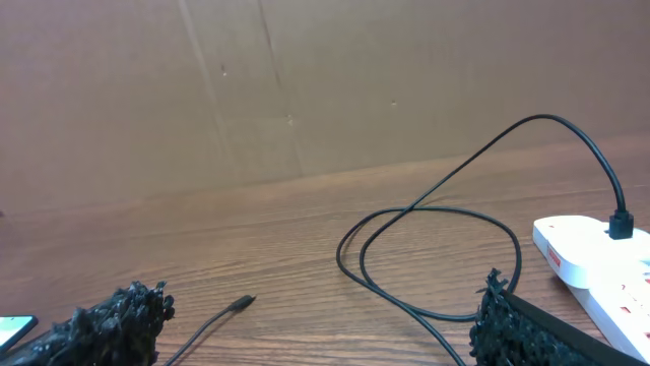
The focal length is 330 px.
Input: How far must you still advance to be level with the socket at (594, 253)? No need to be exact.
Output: Roughly 6 inches.
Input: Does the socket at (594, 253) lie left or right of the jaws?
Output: Right.
